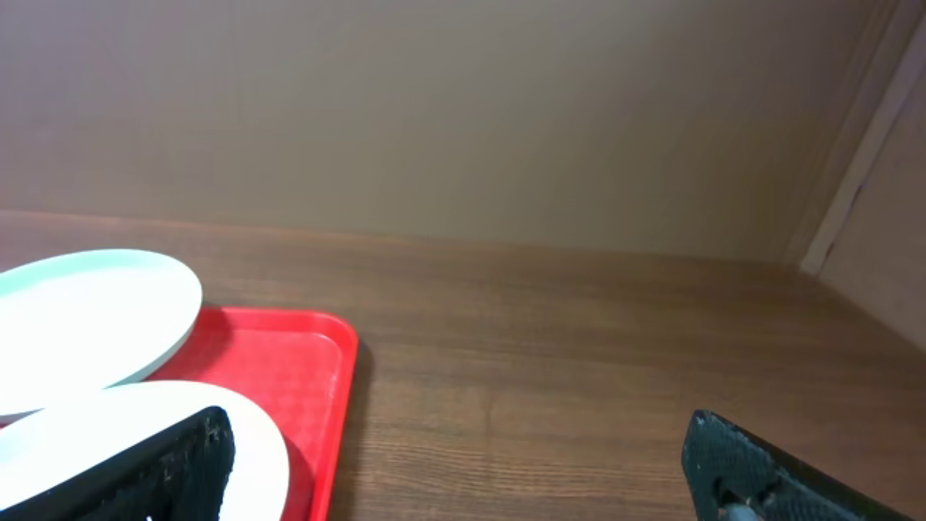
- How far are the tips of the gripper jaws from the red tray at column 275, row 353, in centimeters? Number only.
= 33.2
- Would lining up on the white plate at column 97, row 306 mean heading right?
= no
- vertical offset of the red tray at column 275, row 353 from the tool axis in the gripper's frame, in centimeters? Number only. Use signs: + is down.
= 16.1
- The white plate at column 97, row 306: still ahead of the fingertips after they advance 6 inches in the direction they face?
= yes
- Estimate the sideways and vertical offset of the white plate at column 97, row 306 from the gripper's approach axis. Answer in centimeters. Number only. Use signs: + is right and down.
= [-31.3, 13.2]
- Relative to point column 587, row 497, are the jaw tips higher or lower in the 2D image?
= higher
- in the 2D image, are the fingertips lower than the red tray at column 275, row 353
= yes
